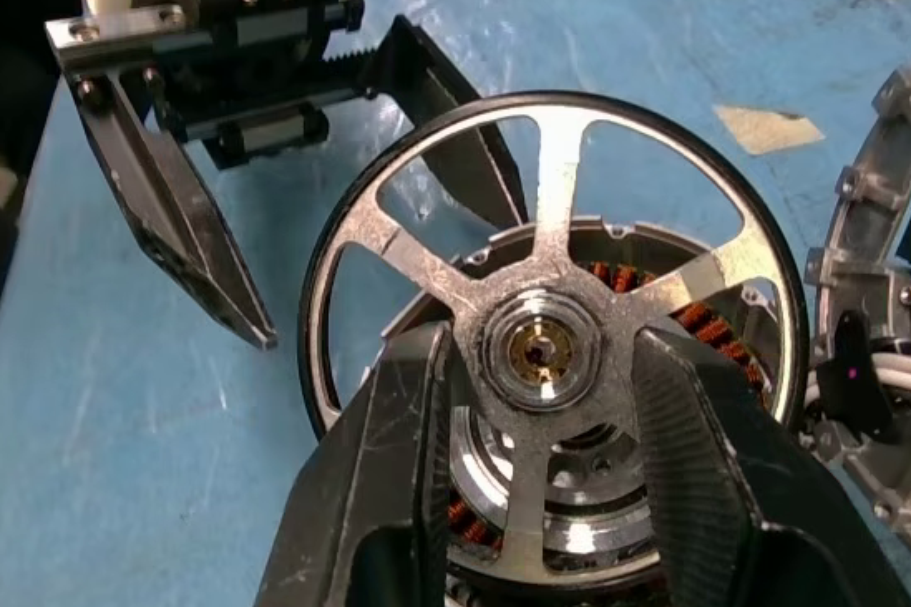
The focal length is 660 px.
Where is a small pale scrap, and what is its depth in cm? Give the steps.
Pixel: (760, 131)
Endpoints: (727, 128), (821, 139)
Apparent size = √((821 - 727)² + (139 - 128)²) = 95 px
Physical size ≈ 2.9 cm
Distance = focal length × physical size / apparent size = 660 × 2.9 / 95 = 20.1 cm
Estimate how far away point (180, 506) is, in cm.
17.2
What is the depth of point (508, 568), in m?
0.103
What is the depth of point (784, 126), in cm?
21.2
